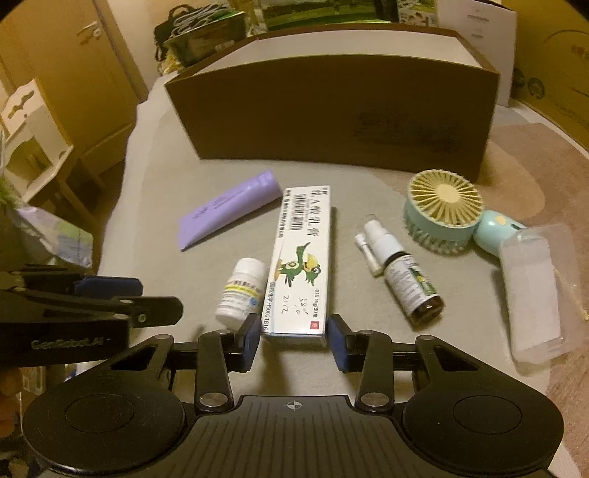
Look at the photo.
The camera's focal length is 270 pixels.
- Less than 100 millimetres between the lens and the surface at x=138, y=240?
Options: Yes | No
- No
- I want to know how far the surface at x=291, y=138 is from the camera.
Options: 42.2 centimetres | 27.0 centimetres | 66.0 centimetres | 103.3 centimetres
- 27.0 centimetres
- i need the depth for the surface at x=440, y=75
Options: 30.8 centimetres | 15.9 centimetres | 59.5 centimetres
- 15.9 centimetres
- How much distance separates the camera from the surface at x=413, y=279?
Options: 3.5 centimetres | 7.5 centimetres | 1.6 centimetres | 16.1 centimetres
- 16.1 centimetres
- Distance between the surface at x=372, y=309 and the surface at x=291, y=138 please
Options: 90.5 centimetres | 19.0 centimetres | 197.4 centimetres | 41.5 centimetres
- 19.0 centimetres
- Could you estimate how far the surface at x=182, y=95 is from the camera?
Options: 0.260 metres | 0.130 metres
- 0.260 metres
